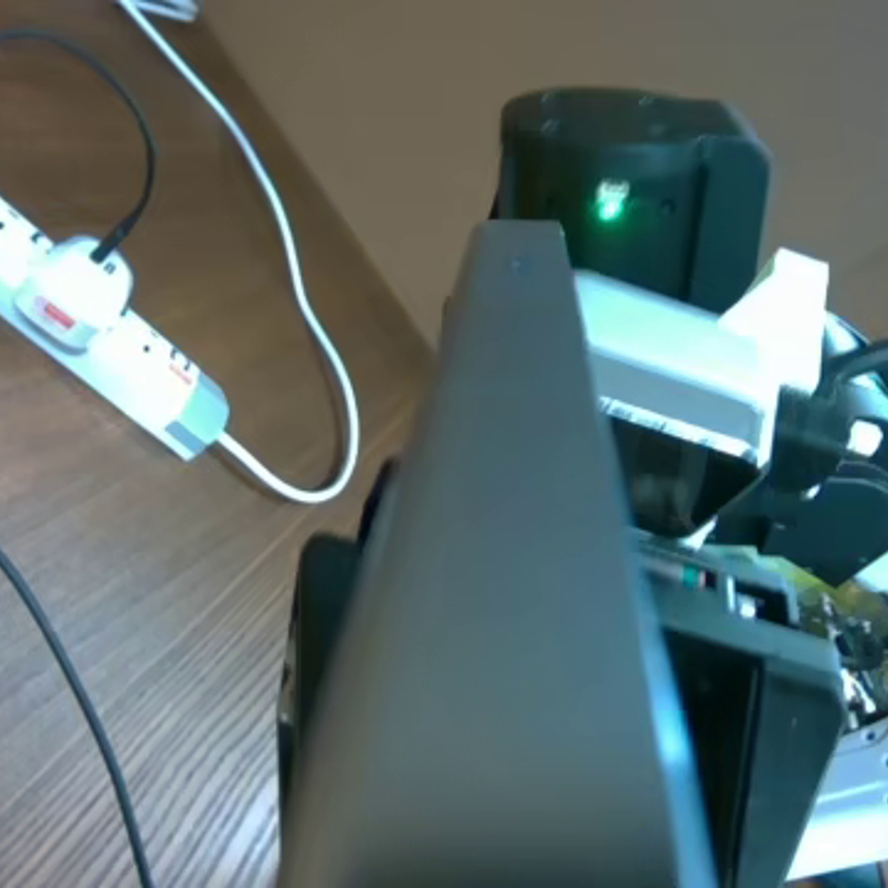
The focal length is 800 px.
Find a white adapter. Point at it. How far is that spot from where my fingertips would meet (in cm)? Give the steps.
Where the fingertips would meet: pixel (513, 729), depth ≈ 9.5 cm
White adapter: pixel (57, 294), depth ≈ 45.2 cm
Forward = object depth - fingertip depth = 45.2 - 9.5 = 35.7 cm
Right of the fingertips ≈ -26.3 cm
Down from the fingertips ≈ -12.0 cm
Distance = √(forward² + right² + down²) = √(35.7² + (-26.3)² + (-12.0)²) = 45.9 cm
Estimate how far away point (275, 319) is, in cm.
70.7
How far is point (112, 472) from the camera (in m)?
0.49
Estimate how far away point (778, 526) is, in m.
0.23
